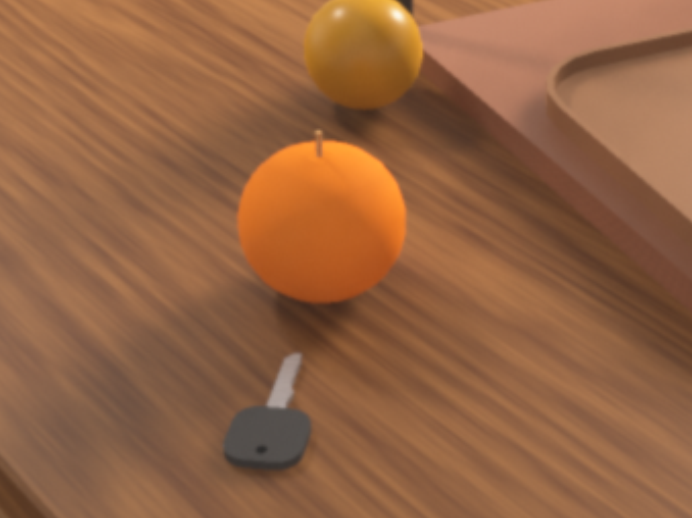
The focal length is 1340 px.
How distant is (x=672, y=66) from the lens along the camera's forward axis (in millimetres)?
657

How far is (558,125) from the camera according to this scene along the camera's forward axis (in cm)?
61.2

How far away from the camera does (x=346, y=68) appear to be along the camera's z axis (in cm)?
62.8

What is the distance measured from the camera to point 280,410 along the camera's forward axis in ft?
1.563
